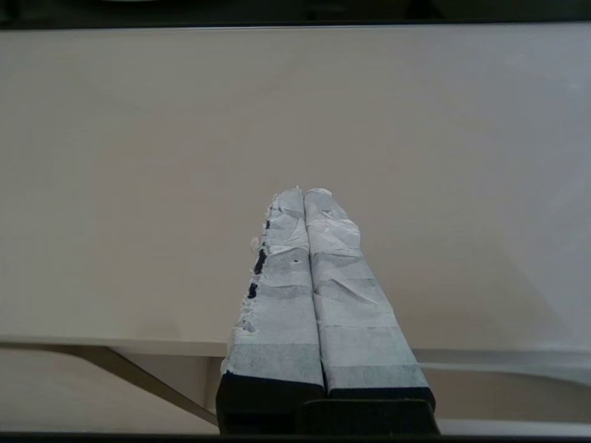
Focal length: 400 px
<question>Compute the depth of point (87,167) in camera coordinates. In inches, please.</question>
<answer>10.9 in</answer>
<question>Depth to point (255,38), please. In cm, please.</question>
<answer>35.0 cm</answer>
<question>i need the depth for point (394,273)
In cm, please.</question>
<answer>23.9 cm</answer>
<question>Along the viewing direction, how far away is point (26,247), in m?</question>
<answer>0.243 m</answer>
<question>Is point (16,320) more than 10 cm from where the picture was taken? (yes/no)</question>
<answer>yes</answer>
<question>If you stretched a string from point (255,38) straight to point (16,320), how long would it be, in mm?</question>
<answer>283 mm</answer>
